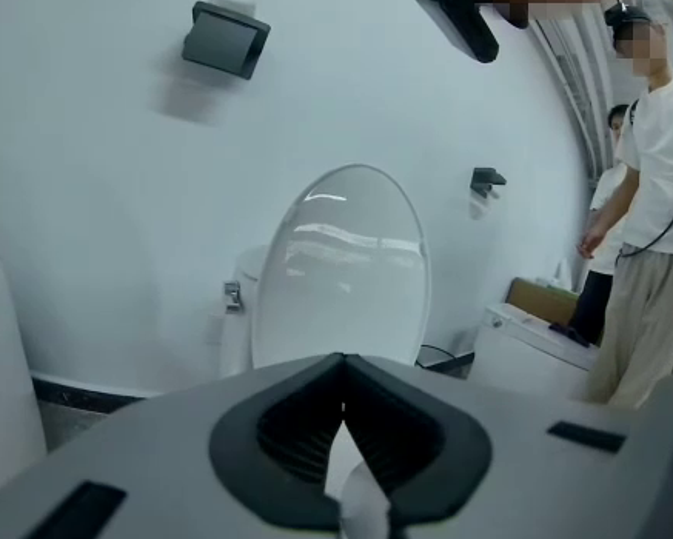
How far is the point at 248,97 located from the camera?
45.0 cm

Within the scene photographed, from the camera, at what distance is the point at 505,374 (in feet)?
2.971

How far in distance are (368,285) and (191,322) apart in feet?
1.562

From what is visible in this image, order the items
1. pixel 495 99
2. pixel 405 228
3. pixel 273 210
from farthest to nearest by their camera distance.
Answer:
pixel 495 99 > pixel 273 210 > pixel 405 228

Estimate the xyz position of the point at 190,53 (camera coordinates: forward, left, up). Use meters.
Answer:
(0.300, 0.295, 0.420)

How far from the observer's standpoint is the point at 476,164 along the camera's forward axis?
88.5cm

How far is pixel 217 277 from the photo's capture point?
0.557 metres

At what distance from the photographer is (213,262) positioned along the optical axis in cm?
54.0

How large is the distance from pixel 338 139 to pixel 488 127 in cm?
83.6

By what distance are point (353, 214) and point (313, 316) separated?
0.179 meters

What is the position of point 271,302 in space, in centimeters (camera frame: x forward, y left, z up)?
(32.6, 9.2, -4.8)

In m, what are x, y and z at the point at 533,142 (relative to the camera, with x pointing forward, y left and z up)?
(1.116, -1.309, 0.806)

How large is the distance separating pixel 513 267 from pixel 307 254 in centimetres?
158.9

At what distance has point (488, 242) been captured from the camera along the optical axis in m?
1.105

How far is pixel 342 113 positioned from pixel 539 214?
173.6 cm

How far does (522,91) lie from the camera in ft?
3.103

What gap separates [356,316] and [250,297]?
18.5 centimetres

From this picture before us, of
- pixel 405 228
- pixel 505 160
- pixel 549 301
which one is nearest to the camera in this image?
pixel 405 228

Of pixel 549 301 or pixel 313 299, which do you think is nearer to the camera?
pixel 313 299

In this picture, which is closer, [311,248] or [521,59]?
[311,248]

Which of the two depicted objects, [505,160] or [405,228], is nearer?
[405,228]

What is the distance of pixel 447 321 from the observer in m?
1.109

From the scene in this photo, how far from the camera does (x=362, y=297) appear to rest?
412mm
